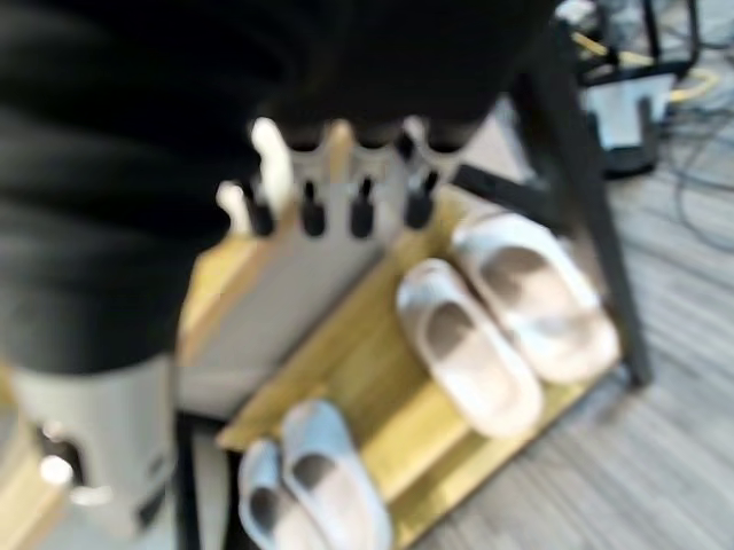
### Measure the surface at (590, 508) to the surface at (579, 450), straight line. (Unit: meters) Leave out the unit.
0.081

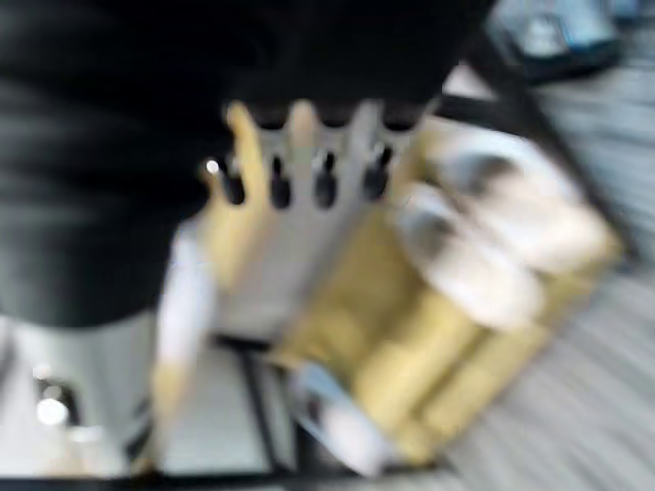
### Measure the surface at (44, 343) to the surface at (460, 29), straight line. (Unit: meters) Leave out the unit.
0.143

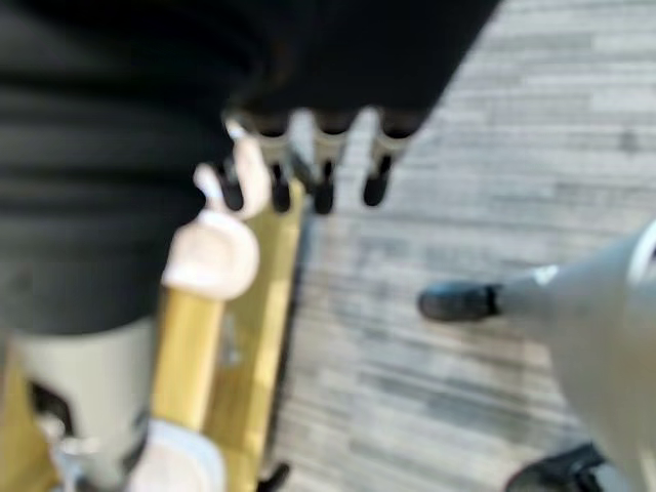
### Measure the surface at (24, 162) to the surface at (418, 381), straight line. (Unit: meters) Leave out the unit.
0.616

